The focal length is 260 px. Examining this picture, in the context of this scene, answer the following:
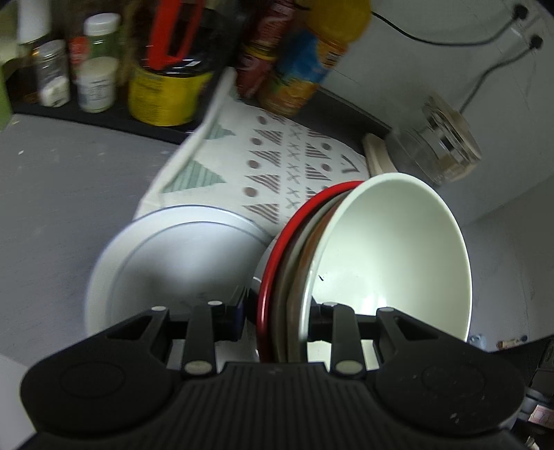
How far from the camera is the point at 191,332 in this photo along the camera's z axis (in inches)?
3.05

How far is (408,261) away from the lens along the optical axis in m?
0.187

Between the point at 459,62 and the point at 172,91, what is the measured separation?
20.46 inches

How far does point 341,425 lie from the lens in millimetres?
40

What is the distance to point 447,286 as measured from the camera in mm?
164

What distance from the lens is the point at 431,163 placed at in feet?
1.220

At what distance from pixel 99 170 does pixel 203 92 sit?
151 millimetres

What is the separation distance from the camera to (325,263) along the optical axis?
184mm

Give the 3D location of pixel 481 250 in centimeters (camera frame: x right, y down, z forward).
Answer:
(90.6, 8.1, 85.6)

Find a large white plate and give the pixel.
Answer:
(166,263)

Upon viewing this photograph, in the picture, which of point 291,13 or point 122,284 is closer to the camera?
point 122,284

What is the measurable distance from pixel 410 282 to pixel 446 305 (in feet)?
0.123

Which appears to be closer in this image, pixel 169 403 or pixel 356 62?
pixel 169 403

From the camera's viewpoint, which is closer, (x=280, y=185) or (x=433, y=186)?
(x=280, y=185)

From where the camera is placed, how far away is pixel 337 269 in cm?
18.9

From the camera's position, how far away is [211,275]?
0.245 m

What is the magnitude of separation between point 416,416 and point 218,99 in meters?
0.338

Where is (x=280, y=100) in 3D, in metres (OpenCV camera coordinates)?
(0.011, -0.211, 0.377)
